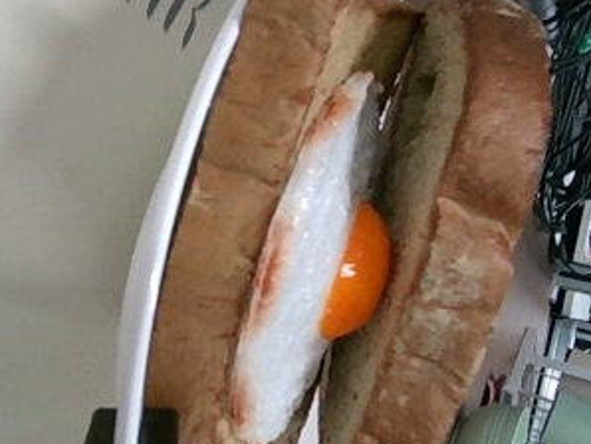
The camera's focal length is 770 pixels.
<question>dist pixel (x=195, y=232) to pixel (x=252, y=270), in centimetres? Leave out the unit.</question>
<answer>1.4</answer>
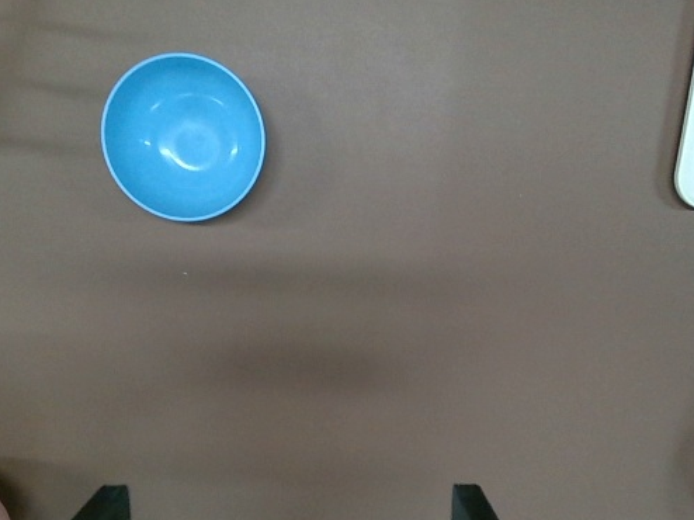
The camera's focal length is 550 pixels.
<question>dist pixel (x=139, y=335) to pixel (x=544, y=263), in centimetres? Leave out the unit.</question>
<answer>40.6</answer>
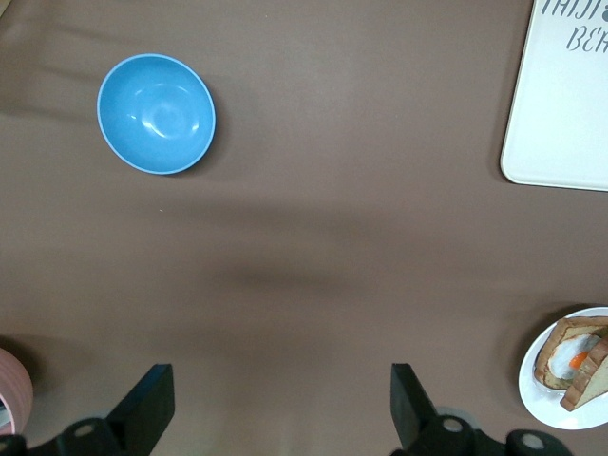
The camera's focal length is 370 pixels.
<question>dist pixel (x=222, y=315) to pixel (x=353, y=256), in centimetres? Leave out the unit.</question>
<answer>21.5</answer>
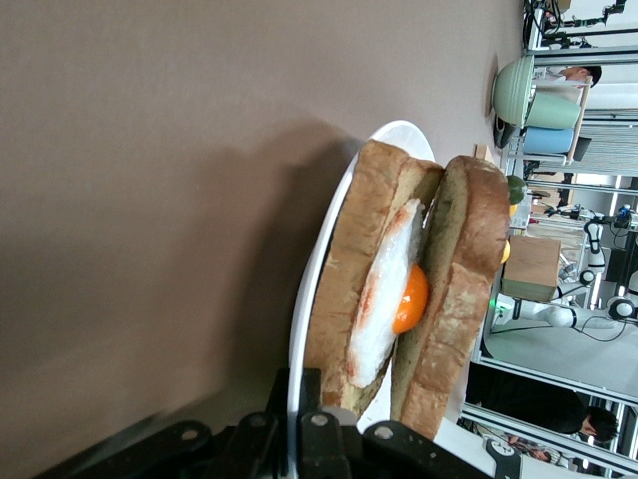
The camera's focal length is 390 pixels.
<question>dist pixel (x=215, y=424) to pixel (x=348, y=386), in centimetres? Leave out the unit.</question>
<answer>5.7</answer>
